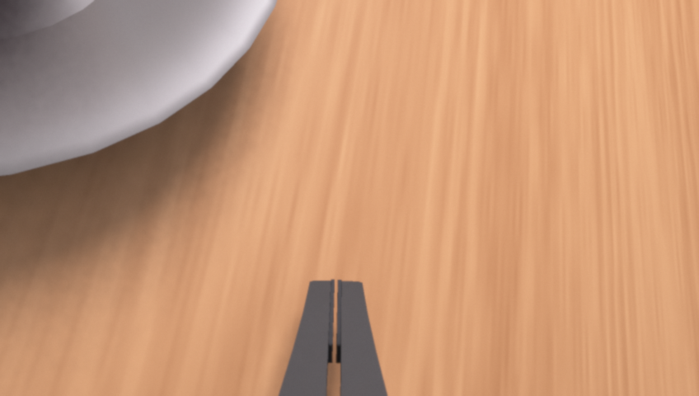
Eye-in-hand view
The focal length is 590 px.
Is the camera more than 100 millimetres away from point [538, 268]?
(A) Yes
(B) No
A
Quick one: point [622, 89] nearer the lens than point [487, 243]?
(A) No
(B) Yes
A
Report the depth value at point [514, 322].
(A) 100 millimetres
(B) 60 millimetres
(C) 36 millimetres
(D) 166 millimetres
D
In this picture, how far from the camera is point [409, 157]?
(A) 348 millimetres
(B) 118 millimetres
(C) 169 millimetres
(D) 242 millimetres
C
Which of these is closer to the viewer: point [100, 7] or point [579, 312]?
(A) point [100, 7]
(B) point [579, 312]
A
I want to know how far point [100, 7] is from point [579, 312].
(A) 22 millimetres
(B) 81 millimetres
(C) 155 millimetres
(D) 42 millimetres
C
